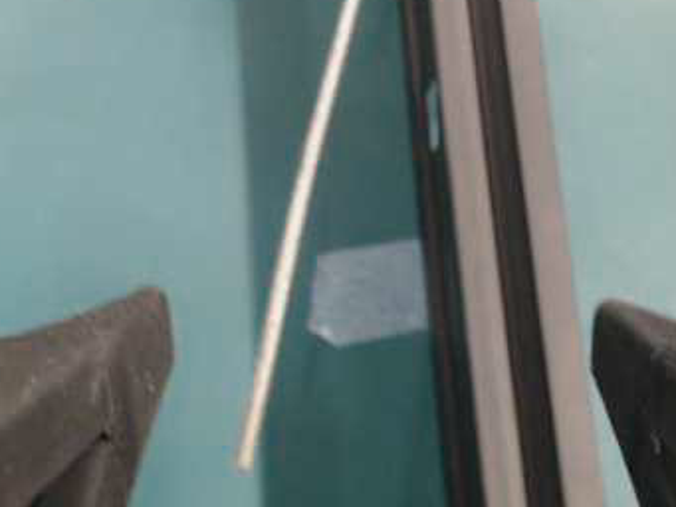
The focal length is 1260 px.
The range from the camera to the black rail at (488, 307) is 197 mm.
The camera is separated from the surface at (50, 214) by 224 mm.
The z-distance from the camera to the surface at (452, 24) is 213 mm.
